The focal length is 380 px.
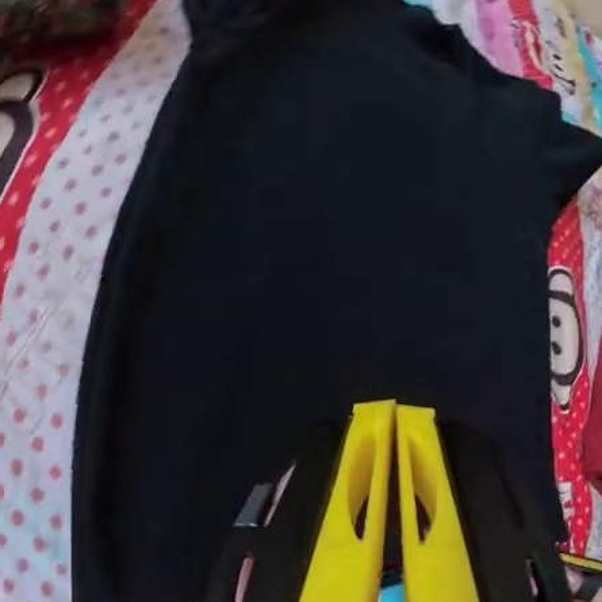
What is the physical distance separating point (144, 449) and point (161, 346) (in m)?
0.070

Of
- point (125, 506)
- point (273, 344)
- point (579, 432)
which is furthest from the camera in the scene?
point (579, 432)

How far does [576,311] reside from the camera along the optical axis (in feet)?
1.523

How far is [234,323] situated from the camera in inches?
11.23

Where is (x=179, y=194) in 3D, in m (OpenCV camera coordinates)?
(-0.094, -0.084, 0.294)

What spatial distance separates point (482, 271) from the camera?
387 millimetres

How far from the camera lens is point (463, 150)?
0.427 meters

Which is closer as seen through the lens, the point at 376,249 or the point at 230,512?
the point at 230,512

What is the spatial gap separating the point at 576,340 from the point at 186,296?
1.659 ft

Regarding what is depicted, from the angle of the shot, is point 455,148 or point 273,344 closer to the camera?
point 273,344

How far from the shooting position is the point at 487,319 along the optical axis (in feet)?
1.231

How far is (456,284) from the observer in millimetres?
370

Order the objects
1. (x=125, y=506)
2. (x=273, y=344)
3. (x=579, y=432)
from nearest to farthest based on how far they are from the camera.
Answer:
(x=125, y=506)
(x=273, y=344)
(x=579, y=432)

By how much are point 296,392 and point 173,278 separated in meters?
0.125

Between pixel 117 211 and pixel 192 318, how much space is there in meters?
0.102

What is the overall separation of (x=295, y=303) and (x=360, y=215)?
0.106 m

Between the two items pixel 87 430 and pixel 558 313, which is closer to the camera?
pixel 87 430

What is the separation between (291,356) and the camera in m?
0.294

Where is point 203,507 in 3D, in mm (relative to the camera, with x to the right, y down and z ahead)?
(-74, 136, 236)

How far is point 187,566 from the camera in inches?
8.47

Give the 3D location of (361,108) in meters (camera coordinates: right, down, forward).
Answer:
(0.052, -0.204, 0.385)

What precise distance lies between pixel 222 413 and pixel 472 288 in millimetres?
279

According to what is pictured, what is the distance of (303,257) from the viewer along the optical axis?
12.50 inches
